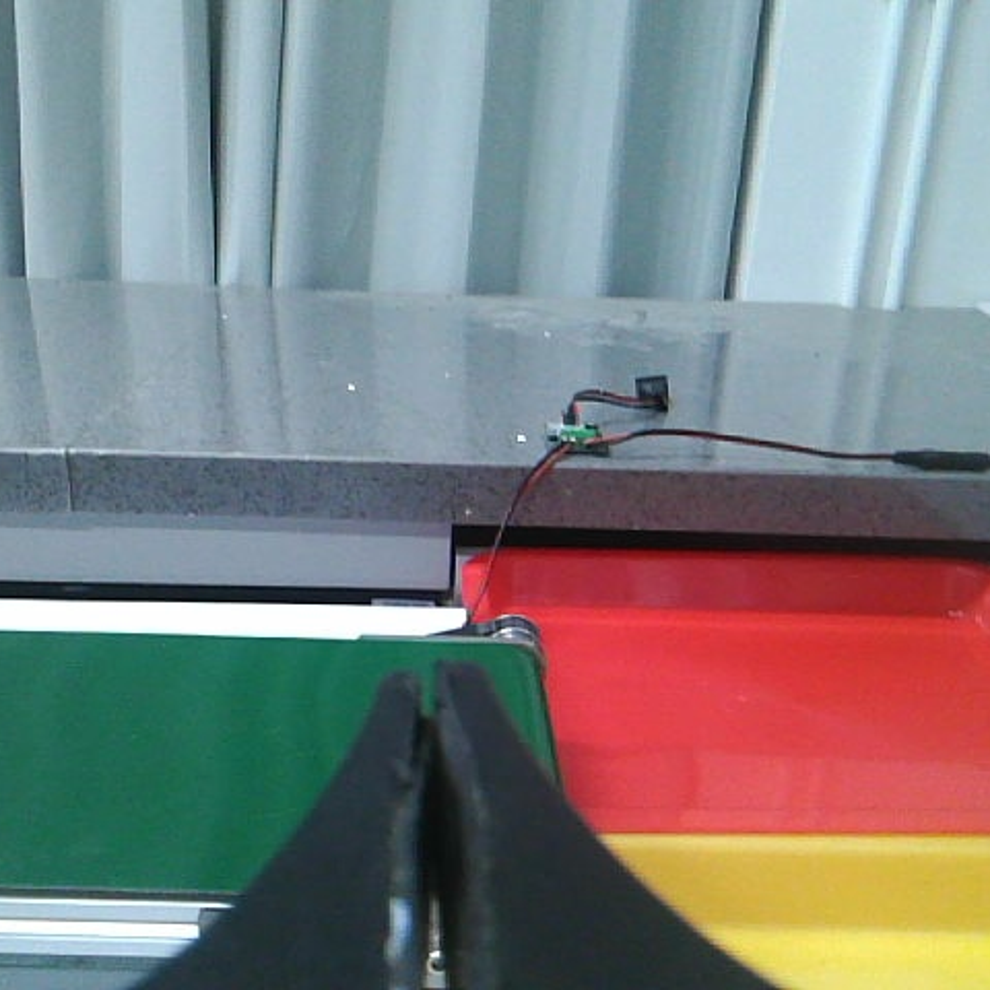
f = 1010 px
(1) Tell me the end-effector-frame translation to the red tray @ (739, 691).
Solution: Shift 158 mm to the right, 221 mm down and 357 mm forward.
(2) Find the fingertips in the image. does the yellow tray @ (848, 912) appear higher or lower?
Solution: In the image, the yellow tray @ (848, 912) appears lower than the fingertips.
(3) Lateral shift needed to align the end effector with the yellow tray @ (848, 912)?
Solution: Looks like 149 mm to the right.
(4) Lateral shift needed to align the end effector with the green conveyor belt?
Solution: Looks like 139 mm to the left.
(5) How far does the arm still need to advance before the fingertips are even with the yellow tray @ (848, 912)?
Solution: Still 194 mm.
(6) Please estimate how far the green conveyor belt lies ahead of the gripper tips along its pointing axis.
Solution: Close to 190 mm.
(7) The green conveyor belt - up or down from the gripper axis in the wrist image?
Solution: Move down in the image.
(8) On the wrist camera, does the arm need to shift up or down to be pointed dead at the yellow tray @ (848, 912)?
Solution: Down in the wrist-cam view.
